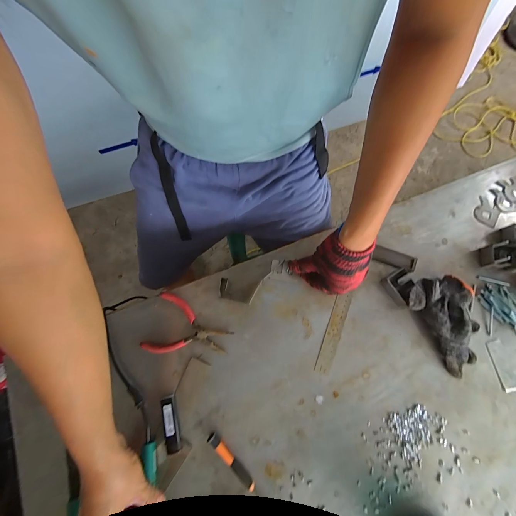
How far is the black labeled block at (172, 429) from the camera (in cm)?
39.4
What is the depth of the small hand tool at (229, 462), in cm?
38.0
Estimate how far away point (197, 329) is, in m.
0.419
